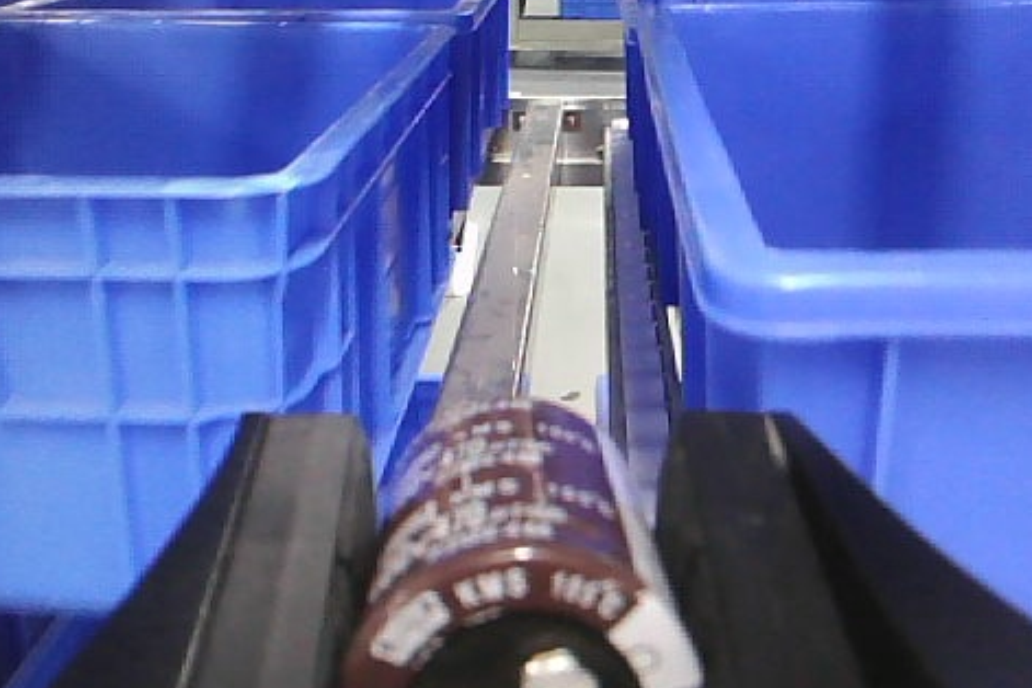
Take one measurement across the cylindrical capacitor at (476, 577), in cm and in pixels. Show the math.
Physical size ~ 2.5 cm
Edge pixels: (373, 577), (662, 577)
Size in the image = 662 - 373 = 289 px
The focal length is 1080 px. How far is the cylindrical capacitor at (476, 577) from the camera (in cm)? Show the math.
Distance from the camera = focal length * physical size / size in the image = 1080 * 2.5 / 289 = 9.3 cm
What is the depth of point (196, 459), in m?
0.354
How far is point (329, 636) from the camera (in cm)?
8.5
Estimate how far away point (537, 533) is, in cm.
9.4
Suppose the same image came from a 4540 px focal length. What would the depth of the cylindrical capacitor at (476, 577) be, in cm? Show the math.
Distance from the camera = focal length * physical size / size in the image = 4540 * 2.5 / 289 = 39.3 cm
